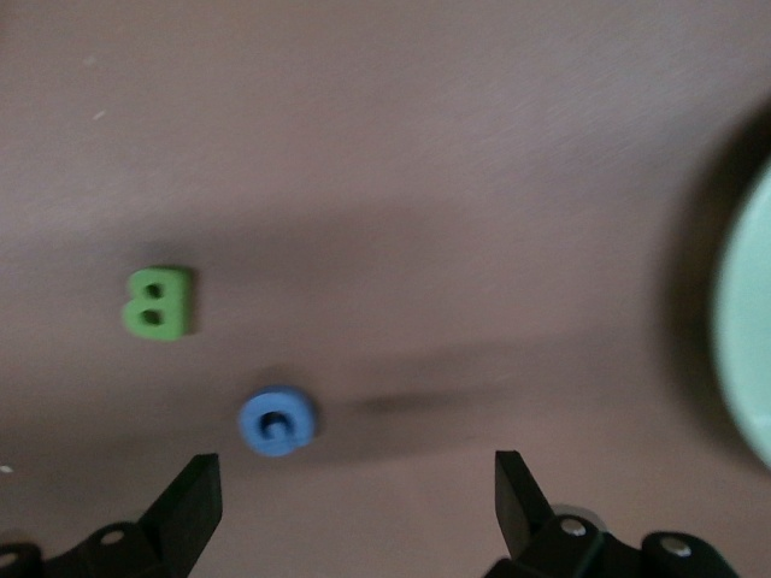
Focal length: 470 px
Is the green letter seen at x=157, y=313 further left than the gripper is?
Yes
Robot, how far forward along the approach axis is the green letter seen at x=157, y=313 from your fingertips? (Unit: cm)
~4.7 cm
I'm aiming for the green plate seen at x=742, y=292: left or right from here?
Right
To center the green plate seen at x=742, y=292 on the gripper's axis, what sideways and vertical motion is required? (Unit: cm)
Right by 15.4 cm and up by 5.6 cm
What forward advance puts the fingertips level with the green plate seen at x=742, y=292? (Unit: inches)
~1.1 in
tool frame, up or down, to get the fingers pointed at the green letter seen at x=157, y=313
Up
